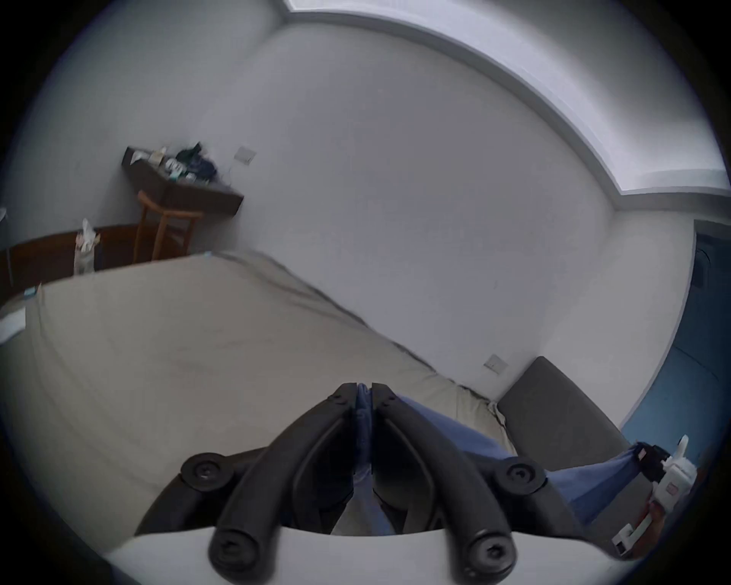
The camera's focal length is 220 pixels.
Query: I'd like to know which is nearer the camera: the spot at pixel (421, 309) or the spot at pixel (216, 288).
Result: The spot at pixel (216, 288)
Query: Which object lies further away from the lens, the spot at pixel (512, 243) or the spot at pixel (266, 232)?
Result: The spot at pixel (266, 232)
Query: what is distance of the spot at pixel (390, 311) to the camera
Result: 1.24 m
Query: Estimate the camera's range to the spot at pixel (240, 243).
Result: 1.26 m
